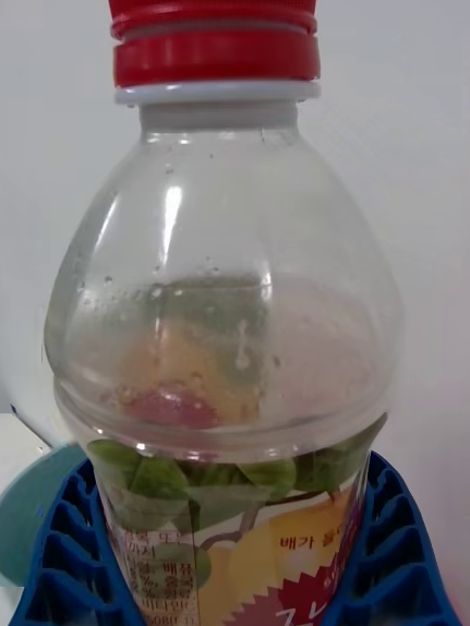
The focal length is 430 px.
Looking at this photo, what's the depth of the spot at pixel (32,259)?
20.4 inches.
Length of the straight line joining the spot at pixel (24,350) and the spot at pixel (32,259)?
7.8 inches.
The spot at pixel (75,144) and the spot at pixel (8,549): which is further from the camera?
The spot at pixel (75,144).
